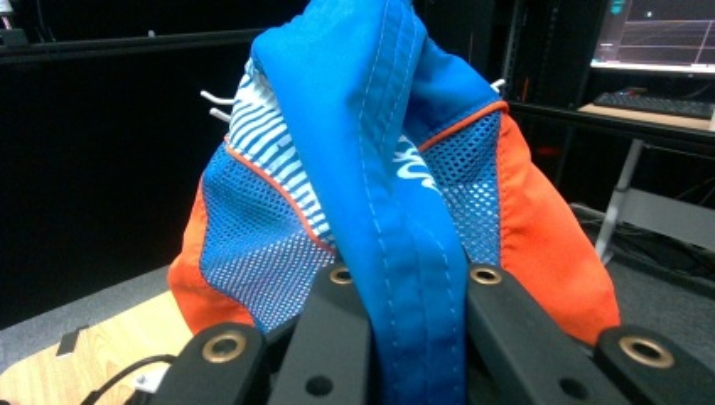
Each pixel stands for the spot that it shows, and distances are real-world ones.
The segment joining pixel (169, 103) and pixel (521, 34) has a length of 5.5 ft.
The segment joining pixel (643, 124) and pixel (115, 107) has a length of 5.0 ft.
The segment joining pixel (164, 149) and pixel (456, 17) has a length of 4.3 ft.
